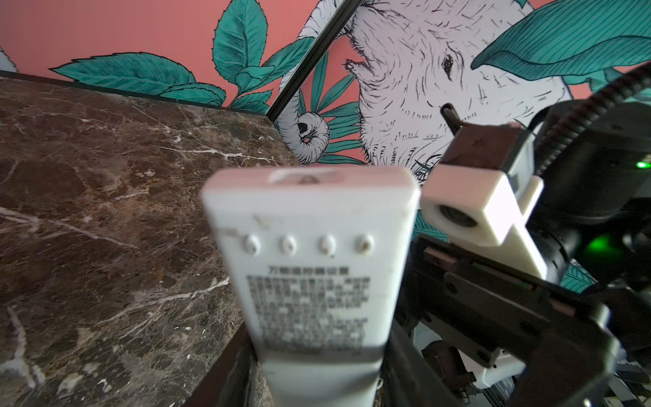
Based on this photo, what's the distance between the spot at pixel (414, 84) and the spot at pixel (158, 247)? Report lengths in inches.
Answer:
Estimated: 27.1 inches.
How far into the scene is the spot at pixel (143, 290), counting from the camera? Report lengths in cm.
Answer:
27.6 centimeters.
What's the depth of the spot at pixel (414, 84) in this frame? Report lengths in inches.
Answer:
Maybe 25.2 inches.
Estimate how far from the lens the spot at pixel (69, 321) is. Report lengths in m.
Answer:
0.222 meters, roughly.
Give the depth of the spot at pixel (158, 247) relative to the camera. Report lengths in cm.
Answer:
It's roughly 31.5 centimeters from the lens.
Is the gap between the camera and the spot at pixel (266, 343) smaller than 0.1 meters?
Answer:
yes
